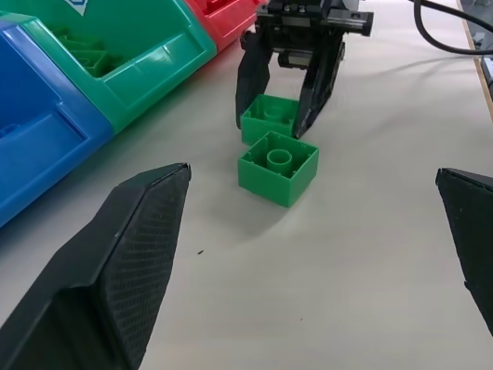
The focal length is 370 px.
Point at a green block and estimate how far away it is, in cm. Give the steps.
Position in the image: (277, 168)
Edges: (245, 152), (310, 181)
Size in the image = √((310 - 245)² + (181 - 152)²) = 71 px
Physical size ≈ 3.8 cm
Distance from the camera = focal length × physical size / size in the image = 370 × 3.8 / 71 = 19.8 cm
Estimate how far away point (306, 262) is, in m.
0.17
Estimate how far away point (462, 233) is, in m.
0.09
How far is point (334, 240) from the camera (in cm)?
17.5
